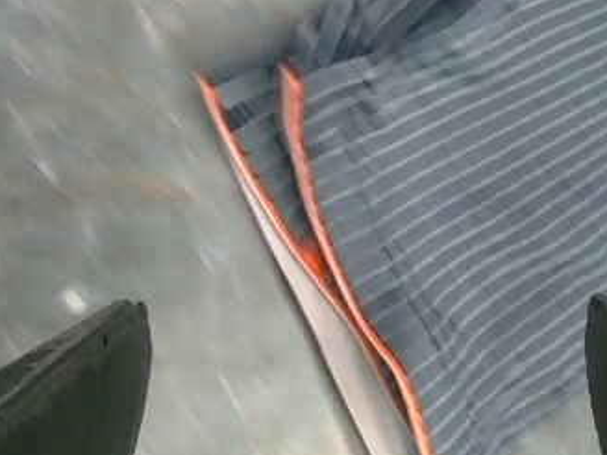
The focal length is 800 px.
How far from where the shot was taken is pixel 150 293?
0.212m

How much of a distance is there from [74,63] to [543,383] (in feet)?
0.633

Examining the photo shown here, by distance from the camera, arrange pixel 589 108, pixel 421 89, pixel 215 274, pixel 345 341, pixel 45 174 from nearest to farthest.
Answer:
1. pixel 45 174
2. pixel 215 274
3. pixel 345 341
4. pixel 421 89
5. pixel 589 108

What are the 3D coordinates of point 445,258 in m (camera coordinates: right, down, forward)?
(0.048, 0.010, 0.265)

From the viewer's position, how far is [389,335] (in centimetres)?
25.0

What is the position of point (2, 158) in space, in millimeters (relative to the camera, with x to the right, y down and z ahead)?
(-70, -16, 194)

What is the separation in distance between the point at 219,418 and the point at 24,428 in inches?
4.90

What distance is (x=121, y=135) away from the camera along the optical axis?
210 mm

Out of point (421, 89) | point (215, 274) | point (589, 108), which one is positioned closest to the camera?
point (215, 274)

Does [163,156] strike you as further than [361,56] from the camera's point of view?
No

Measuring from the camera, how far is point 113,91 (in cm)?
20.9

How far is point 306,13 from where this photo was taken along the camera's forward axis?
0.789 ft

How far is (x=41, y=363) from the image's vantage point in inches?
4.48

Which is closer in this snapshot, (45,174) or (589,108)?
(45,174)

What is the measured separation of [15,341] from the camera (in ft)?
0.637

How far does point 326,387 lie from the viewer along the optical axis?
0.784 feet

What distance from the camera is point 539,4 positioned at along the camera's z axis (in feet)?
0.973

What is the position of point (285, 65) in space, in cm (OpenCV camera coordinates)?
(-0.5, -4.7, 23.3)

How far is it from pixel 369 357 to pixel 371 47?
0.320ft

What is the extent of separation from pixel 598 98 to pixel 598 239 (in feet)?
0.186

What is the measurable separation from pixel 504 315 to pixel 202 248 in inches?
4.59

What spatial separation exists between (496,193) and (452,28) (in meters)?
0.060

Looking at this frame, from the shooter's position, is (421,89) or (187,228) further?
(421,89)
